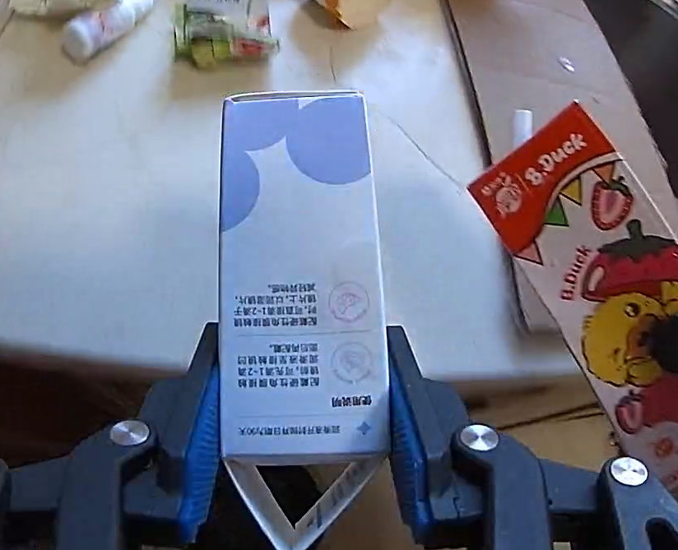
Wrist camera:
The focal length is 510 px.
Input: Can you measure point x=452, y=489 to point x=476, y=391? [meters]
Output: 0.184 meters
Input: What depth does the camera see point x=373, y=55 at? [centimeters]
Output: 30.3 centimeters
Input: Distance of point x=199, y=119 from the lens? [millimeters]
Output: 257 millimeters
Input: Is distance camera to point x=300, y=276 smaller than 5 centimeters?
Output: no
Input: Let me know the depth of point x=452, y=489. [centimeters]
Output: 7.5 centimeters
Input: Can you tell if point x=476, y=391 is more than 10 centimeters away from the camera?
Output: yes
